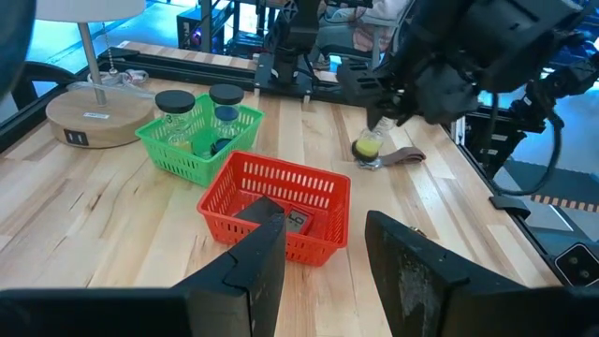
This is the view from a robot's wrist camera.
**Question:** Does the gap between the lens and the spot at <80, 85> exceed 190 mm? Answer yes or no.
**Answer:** Yes

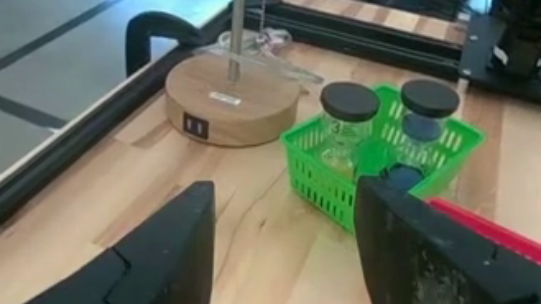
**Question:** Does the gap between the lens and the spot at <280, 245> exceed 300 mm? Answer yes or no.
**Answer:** Yes

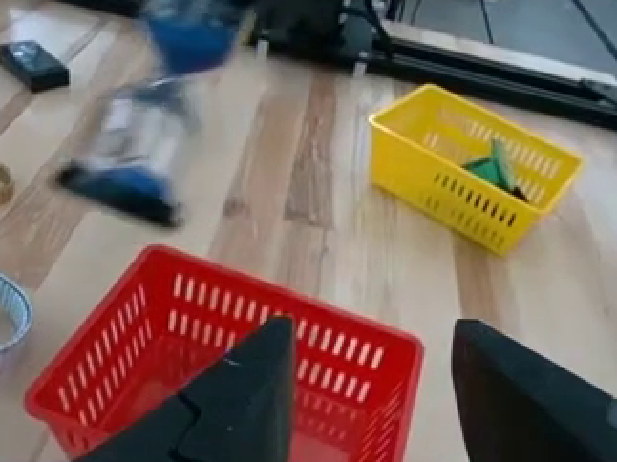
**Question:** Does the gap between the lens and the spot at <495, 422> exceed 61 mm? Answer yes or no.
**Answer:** Yes

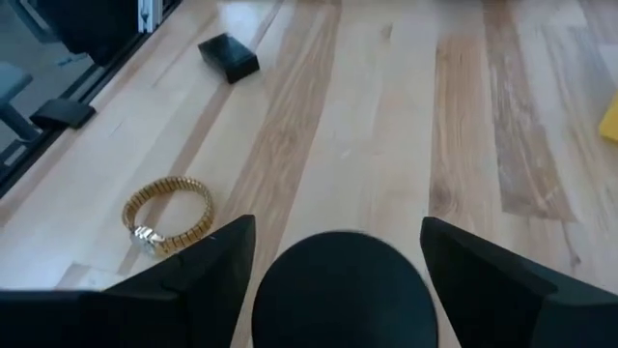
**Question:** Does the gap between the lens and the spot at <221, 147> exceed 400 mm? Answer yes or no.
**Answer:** No

